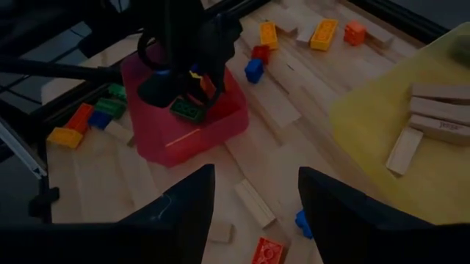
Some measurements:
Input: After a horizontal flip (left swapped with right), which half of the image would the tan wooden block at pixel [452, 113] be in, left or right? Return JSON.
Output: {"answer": "left"}
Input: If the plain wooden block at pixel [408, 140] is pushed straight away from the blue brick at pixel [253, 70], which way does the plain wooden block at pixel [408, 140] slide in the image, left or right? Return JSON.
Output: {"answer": "right"}
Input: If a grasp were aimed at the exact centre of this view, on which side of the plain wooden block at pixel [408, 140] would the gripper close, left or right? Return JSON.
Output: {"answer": "left"}
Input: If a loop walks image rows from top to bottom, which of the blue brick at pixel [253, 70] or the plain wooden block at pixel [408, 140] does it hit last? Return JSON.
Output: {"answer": "the plain wooden block"}
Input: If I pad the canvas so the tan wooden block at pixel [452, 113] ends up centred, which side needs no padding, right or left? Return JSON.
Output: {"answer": "left"}
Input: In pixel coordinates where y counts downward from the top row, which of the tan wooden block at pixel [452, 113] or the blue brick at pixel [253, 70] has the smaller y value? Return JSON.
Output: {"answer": "the blue brick"}
